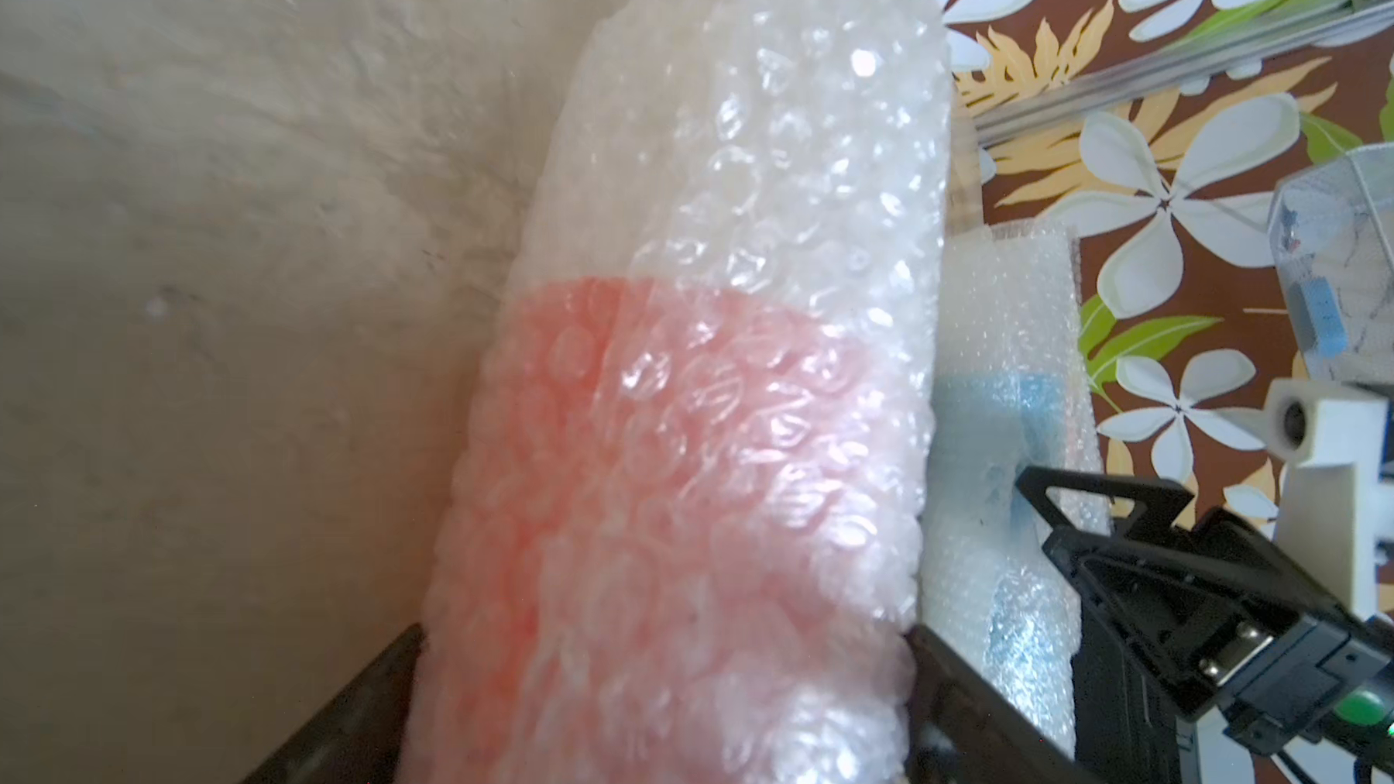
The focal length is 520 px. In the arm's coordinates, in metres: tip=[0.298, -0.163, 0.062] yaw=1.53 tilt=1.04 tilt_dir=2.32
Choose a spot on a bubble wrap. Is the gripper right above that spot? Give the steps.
Bubble wrap: pixel (774, 103)
Where the gripper would land: (669, 656)
Error right in the picture ≈ -0.011 m, ignoring height (the point only appears right of the landing spot because of the viewpoint)
Error up in the picture ≈ 0.086 m
Picture right, in the arm's axes = (cos(yaw), sin(yaw)) = (cos(1.53), sin(1.53)) = (0.041, 0.999)
Picture up, in the arm's axes = (-sin(yaw), cos(yaw)) = (-0.999, 0.041)
Move = error right · picture right + error up · picture up = -0.011 · (0.041, 0.999) + 0.086 · (-0.999, 0.041) = (-0.086, -0.007) m
New position = tip + move = (0.298, -0.163) + (-0.086, -0.007) = (0.212, -0.170) m
Distance to move = √((-0.086)² + (-0.007)²) = 0.086 m
Lined up (within 0.02 m)? 0.086 ≥ 0.02, so no
